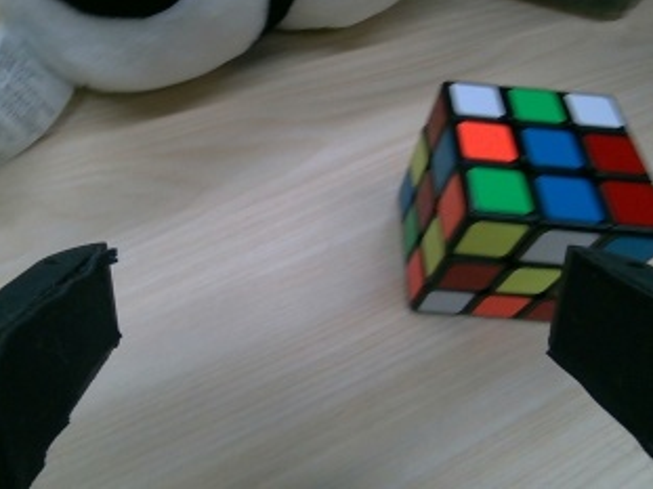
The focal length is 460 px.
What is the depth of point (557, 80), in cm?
24.6
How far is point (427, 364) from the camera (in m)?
0.153
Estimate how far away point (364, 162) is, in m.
0.202
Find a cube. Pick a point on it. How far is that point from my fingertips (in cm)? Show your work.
Where the fingertips would meet: pixel (330, 267), depth ≈ 11.4 cm
Cube: pixel (530, 200), depth ≈ 11.5 cm
Ahead = object depth - fingertip depth = 11.5 - 11.4 = 0.1 cm
Right of the fingertips ≈ 5.1 cm
Down from the fingertips ≈ -1.7 cm
Distance = √(ahead² + right² + down²) = √(0.1² + 5.1² + (-1.7)²) = 5.4 cm
